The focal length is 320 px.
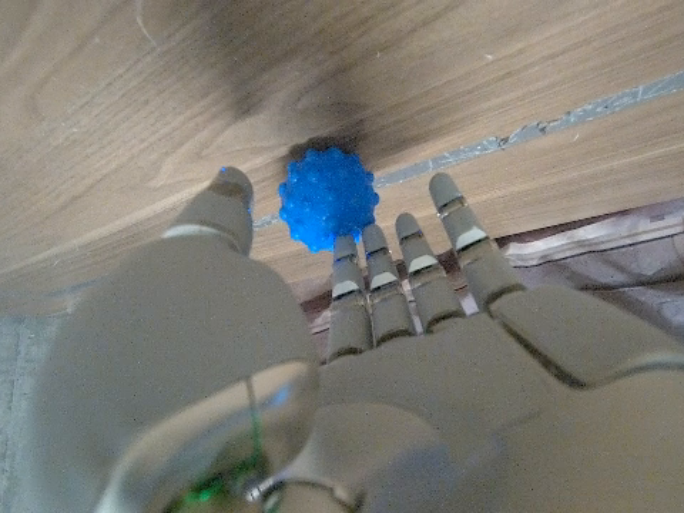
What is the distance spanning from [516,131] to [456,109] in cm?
5.4

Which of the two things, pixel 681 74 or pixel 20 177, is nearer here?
pixel 681 74

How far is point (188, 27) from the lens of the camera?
0.403ft

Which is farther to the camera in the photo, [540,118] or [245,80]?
[540,118]

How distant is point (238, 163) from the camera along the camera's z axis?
0.210 m

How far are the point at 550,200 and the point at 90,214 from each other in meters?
0.417

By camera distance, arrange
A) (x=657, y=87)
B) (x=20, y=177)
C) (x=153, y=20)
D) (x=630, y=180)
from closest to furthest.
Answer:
(x=153, y=20), (x=657, y=87), (x=20, y=177), (x=630, y=180)

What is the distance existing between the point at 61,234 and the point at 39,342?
570 millimetres

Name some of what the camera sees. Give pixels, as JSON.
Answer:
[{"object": "ball", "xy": [328, 198]}]

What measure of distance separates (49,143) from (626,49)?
29.1cm

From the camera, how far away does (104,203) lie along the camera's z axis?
9.73 inches

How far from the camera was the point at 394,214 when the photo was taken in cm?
32.1

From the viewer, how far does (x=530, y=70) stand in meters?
0.152

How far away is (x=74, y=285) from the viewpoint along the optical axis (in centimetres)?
47.5

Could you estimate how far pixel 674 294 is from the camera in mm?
341

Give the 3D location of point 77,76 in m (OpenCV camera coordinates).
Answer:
(-0.108, -0.068, 0.141)

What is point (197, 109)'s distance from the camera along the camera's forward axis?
0.533 feet

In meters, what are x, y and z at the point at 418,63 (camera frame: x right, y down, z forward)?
(0.035, -0.080, 0.144)
